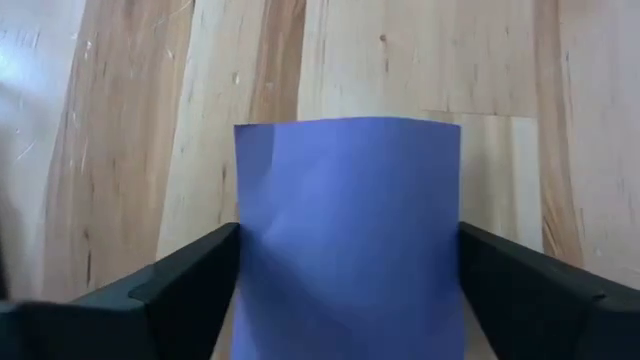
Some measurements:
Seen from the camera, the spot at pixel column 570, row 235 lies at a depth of 10.2cm.
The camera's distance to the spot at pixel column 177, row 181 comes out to 10.6cm.
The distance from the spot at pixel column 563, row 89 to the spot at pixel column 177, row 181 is 13.3cm.
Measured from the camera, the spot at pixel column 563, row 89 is 10.9cm away.
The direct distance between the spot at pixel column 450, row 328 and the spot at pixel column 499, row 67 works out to 8.7cm.
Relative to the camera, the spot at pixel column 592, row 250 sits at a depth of 10.1cm.
